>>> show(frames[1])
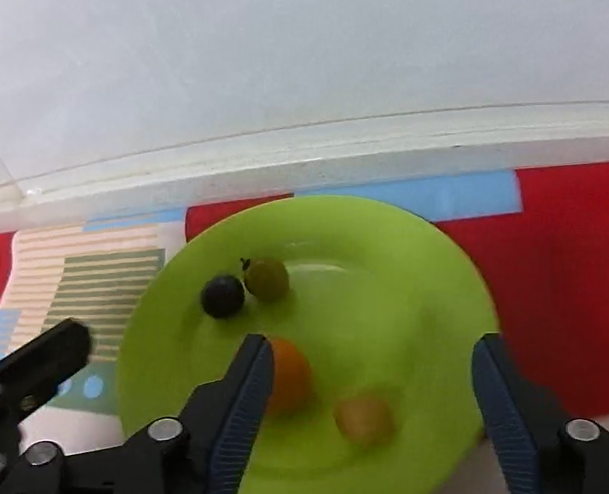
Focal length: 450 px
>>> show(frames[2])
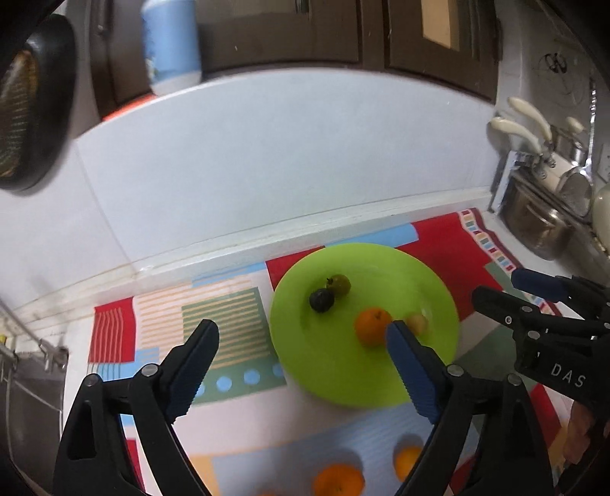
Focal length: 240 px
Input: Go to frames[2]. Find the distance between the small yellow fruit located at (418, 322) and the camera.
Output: 22.0 centimeters
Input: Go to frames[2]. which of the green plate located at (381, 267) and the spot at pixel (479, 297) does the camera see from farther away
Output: The green plate located at (381, 267)
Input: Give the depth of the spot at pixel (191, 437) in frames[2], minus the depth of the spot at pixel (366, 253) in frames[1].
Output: -11.2 centimeters
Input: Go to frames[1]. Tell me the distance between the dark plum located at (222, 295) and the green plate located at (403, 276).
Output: 10.6 centimeters
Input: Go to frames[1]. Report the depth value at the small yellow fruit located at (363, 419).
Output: 19.2 centimeters
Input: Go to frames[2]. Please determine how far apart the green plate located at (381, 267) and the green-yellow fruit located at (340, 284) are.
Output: 7.2 centimeters
